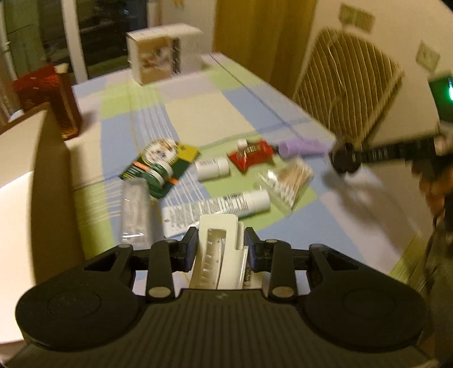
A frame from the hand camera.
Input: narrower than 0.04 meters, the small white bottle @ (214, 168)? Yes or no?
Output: yes
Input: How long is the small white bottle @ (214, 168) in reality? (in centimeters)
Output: about 4.6 centimeters
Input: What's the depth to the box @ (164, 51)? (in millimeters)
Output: about 445 millimeters
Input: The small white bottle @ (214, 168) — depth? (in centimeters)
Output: about 29.6 centimeters
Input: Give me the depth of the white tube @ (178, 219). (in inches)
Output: about 10.1 inches
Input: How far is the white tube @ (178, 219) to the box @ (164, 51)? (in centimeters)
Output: about 42.3 centimeters
